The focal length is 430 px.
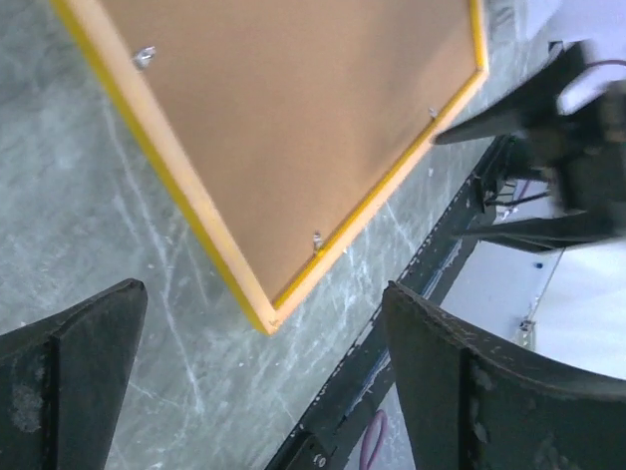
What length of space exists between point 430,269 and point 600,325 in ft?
4.432

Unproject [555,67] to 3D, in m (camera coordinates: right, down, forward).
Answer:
(0.165, -0.115, 0.306)

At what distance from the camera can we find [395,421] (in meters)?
0.580

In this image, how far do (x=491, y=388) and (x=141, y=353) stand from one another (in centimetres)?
25.3

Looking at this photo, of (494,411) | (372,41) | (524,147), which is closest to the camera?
(494,411)

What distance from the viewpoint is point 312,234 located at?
370mm

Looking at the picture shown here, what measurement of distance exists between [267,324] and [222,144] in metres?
0.142

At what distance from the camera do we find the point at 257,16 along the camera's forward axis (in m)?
0.293

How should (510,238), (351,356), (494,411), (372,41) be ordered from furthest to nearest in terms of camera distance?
(351,356)
(372,41)
(510,238)
(494,411)

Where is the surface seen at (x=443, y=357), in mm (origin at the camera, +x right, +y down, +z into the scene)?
(28, 27, 97)

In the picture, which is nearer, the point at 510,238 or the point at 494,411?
the point at 494,411

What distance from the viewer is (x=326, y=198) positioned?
14.90 inches

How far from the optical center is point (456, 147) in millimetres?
571

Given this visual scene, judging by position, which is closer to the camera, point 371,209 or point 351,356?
point 371,209

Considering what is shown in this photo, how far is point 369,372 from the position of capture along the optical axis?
1.667 ft

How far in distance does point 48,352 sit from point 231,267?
217 mm

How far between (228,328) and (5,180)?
18.7cm

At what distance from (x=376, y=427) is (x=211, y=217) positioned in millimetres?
392

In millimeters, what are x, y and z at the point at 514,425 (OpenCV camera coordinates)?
(31, 29, 69)

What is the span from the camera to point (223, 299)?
0.322m

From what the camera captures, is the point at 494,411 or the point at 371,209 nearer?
the point at 494,411

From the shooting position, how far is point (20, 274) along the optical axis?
0.213 meters

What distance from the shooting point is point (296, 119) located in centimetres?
34.0
